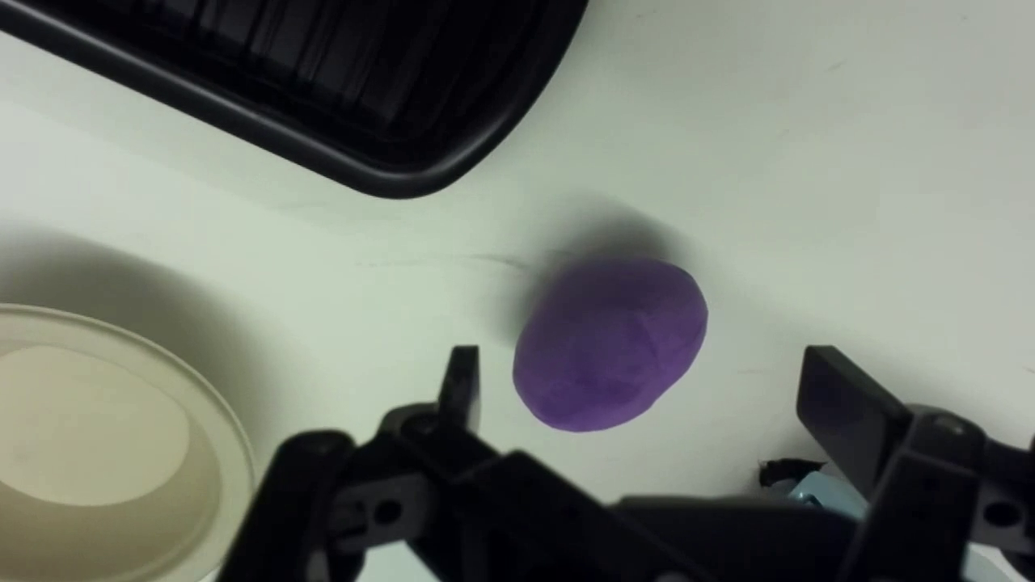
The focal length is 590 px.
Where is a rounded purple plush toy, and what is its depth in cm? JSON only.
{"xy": [612, 336], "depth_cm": 23.0}
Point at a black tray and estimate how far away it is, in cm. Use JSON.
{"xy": [378, 90], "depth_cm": 22.3}
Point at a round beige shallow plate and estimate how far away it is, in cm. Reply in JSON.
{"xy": [127, 478], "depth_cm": 27.4}
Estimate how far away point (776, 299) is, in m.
0.305
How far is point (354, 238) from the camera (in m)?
0.251
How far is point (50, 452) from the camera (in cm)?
26.2
